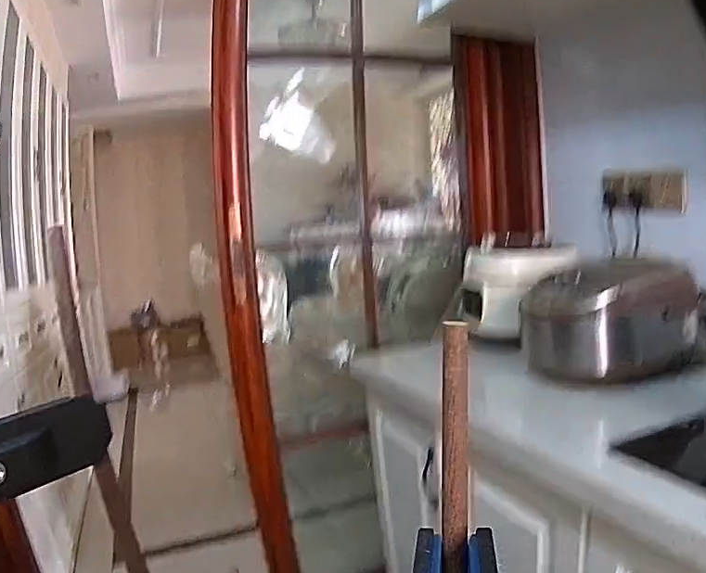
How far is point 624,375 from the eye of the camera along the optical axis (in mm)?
890

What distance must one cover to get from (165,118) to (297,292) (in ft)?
15.155

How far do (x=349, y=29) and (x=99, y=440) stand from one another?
1492 mm

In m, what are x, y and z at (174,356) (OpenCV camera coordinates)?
(-1.782, 0.629, 5.504)

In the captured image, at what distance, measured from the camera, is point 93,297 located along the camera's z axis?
485.5 centimetres

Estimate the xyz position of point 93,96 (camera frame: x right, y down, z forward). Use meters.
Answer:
(-2.092, -1.585, 4.093)

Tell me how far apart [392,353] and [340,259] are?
0.288m

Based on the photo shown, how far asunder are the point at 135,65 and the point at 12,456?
4.794 meters

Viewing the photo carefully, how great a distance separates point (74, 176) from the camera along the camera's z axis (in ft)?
15.190

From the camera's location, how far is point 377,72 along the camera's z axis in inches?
58.45

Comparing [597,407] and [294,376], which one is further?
[294,376]

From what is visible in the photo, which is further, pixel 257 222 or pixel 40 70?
pixel 40 70

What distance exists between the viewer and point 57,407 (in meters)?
0.134

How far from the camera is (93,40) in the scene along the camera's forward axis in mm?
3042

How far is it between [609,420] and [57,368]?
2.407 m

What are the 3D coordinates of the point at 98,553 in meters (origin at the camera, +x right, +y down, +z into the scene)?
(-1.074, 1.000, 1.977)

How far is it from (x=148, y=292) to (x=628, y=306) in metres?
5.322

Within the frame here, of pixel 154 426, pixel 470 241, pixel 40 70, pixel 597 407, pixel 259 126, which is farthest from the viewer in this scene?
pixel 154 426

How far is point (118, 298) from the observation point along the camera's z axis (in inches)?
213.94

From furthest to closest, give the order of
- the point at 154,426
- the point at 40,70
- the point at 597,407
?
the point at 154,426 > the point at 40,70 > the point at 597,407

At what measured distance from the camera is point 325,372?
1.481m

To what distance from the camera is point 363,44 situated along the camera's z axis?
1452 millimetres
